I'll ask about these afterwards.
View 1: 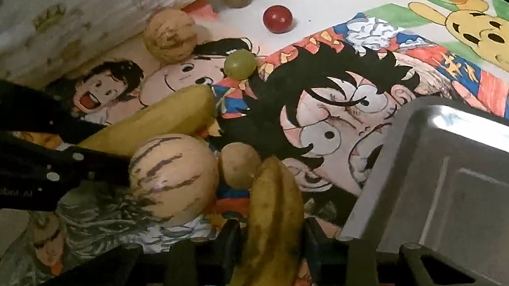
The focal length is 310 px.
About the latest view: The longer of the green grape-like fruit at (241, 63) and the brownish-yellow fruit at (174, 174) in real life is the brownish-yellow fruit.
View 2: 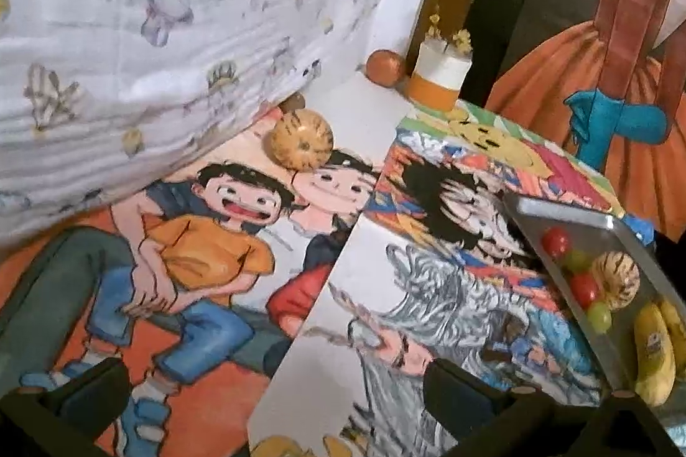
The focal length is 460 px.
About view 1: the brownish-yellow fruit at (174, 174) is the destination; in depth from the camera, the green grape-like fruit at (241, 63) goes closer
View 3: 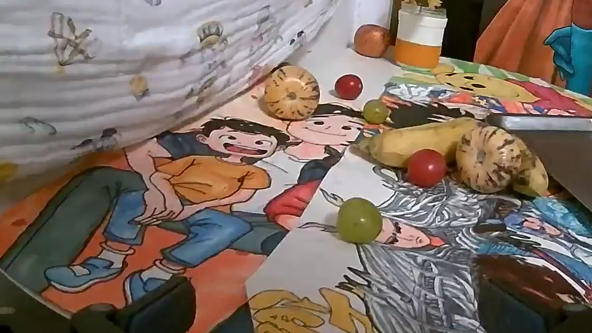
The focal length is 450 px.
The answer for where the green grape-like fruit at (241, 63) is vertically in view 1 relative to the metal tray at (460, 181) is up.
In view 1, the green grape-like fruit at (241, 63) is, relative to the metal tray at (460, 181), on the left.
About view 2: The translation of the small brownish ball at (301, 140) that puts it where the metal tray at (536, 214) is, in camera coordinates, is 26.2 cm right, 4.9 cm down and 7.8 cm forward.
